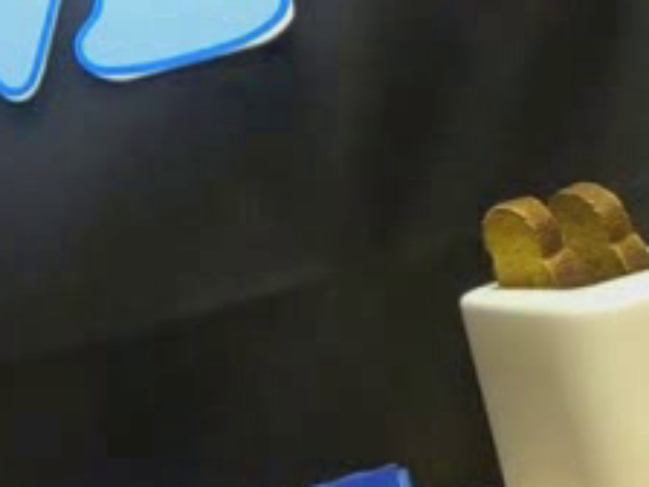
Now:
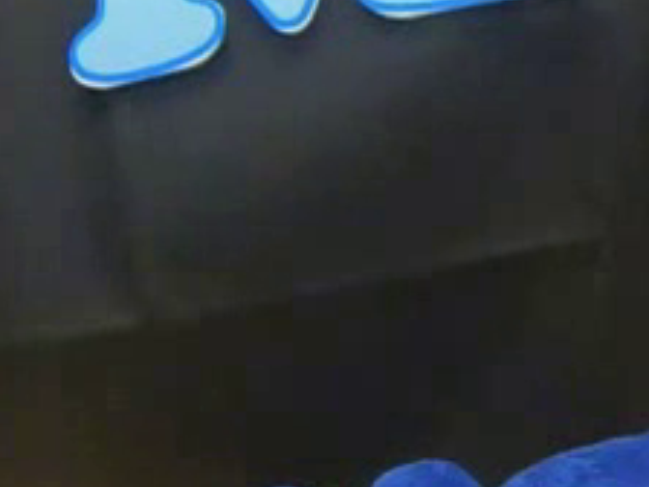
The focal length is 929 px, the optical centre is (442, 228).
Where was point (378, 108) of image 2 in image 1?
[104, 168]
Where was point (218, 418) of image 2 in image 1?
out of view
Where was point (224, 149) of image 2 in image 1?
out of view
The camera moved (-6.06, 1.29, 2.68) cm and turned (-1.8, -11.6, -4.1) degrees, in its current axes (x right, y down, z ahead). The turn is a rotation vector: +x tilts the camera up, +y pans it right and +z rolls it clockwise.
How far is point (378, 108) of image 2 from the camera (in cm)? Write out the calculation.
Same point in image 1: (104, 168)
Lens distortion: too large to triangulate
Estimated depth ≈ 64.8 cm
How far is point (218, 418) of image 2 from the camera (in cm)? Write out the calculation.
Same point in image 1: out of view, so can't triangulate
Estimated depth ≈ 64.2 cm
